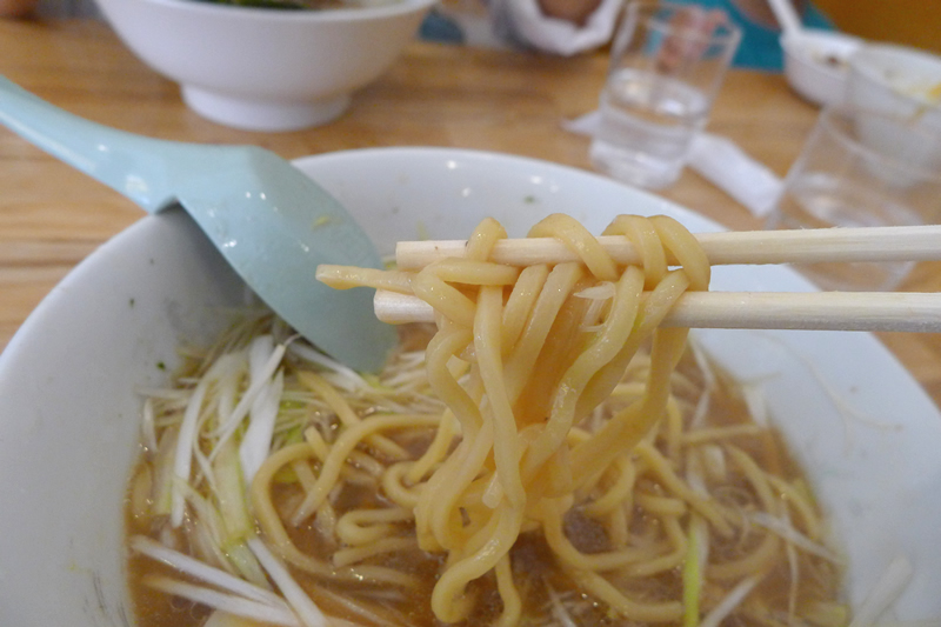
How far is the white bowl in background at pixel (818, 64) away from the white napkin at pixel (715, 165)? 7.4 in
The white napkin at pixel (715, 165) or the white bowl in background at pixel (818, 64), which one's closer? The white napkin
